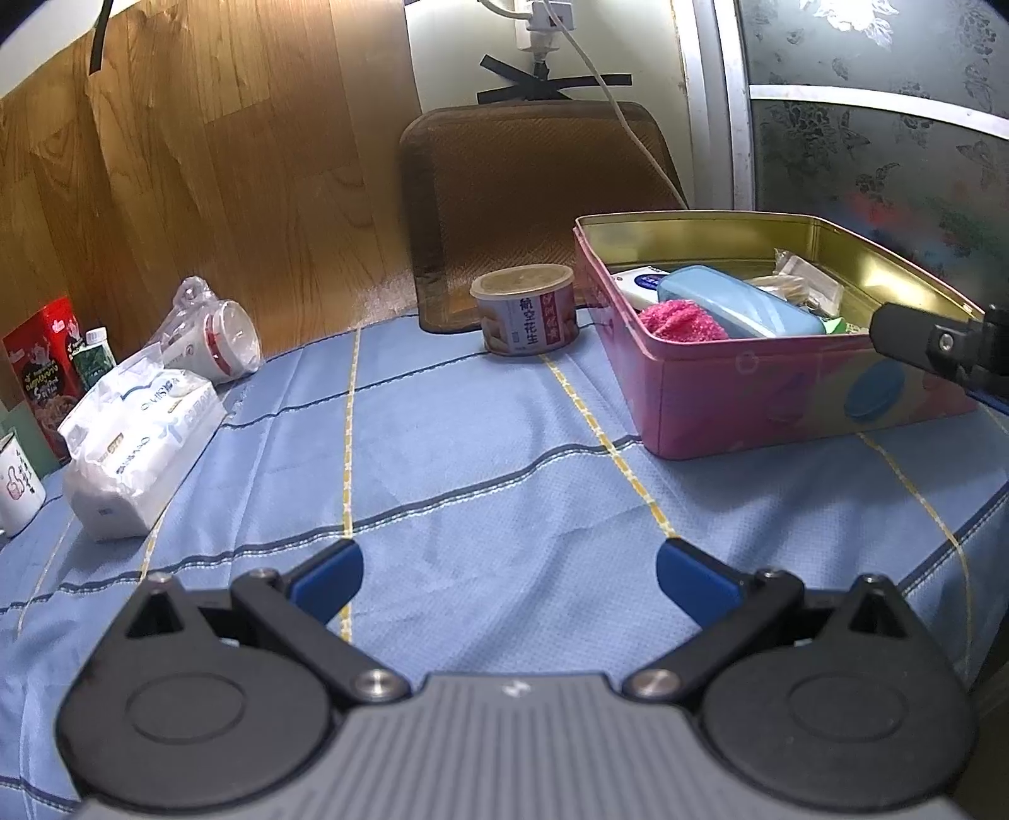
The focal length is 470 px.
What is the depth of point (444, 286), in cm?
54.6
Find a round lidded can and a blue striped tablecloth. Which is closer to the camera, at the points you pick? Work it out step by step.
Round lidded can: pixel (527, 310), depth ≈ 34.9 cm
Blue striped tablecloth: pixel (473, 455), depth ≈ 27.4 cm
Comparison: 27.4 < 34.9
Closer: blue striped tablecloth
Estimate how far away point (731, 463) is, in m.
0.236
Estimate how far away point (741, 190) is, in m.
0.598
